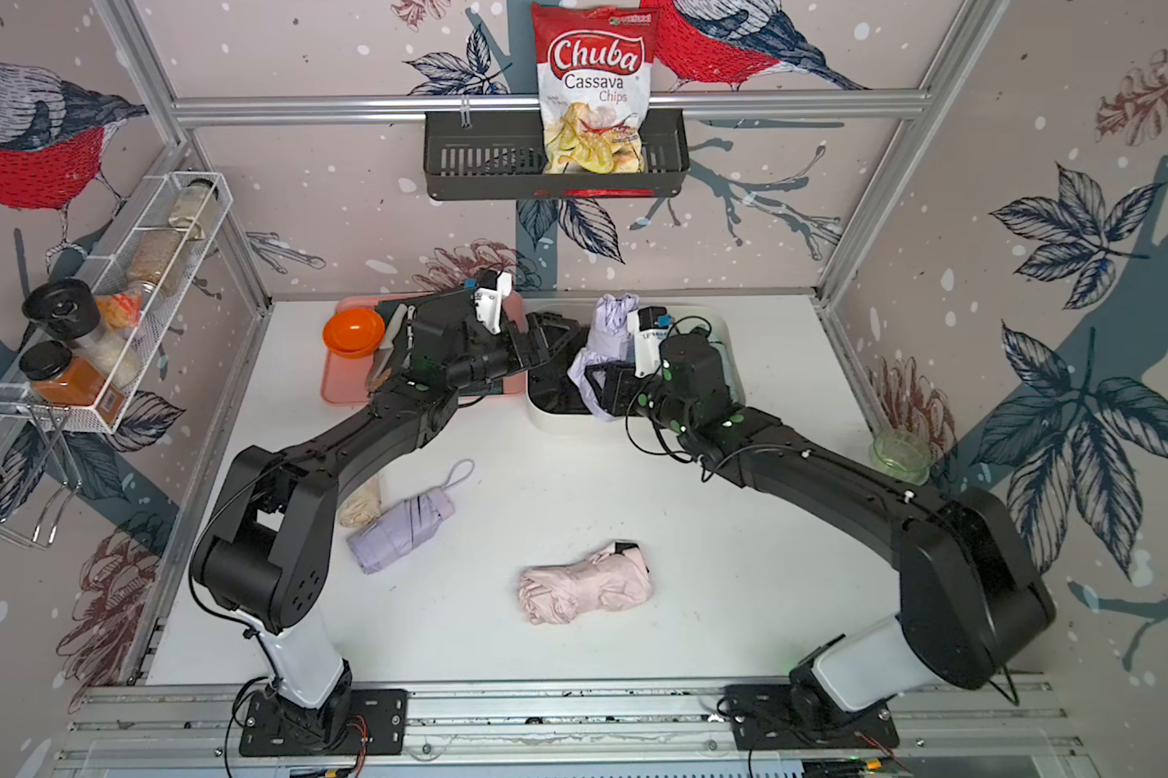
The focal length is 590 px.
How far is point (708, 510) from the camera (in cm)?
92.9
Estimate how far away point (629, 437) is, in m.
0.759
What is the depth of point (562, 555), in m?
0.897
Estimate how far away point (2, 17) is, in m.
0.671
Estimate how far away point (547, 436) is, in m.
1.007
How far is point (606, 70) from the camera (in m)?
0.836
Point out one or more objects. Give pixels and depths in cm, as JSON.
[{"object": "white wire spice rack", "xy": [130, 294], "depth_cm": 71.4}, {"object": "pink plastic tray", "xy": [347, 301], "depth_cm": 120.9}, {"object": "pink folded umbrella", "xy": [619, 576], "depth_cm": 81.4}, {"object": "orange spice jar", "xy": [56, 378], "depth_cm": 60.5}, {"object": "black lidded spice jar", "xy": [60, 309], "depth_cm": 62.6}, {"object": "Chuba cassava chips bag", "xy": [596, 64], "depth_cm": 82.8}]
